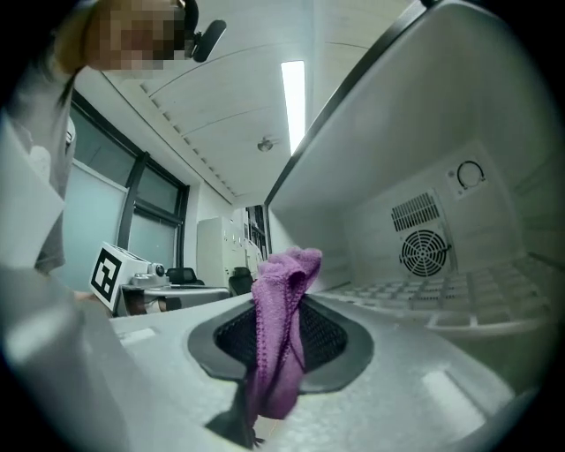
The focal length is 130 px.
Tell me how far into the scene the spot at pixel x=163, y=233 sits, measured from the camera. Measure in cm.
Estimated at 151.8cm.
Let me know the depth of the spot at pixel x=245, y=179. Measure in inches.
I'd estimate 105.1in.
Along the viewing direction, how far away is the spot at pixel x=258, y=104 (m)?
The camera is 1.255m from the spot at pixel x=258, y=104.
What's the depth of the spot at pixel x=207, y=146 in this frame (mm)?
Somewhere near 1709mm.
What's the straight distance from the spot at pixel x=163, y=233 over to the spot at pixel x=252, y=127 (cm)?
roughly 194.2cm
